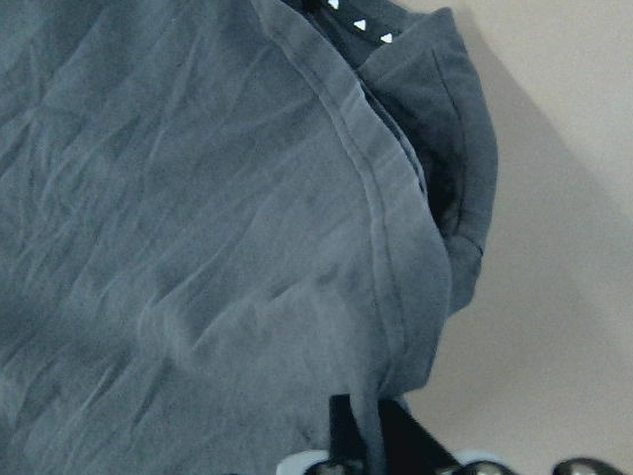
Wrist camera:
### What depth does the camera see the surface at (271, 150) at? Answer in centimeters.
29.3

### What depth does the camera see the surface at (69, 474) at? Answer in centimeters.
28.1

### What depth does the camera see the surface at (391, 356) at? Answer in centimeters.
15.9

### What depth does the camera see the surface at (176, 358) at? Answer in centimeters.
28.3

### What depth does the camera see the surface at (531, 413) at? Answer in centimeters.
24.2

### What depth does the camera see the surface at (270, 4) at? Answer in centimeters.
29.3

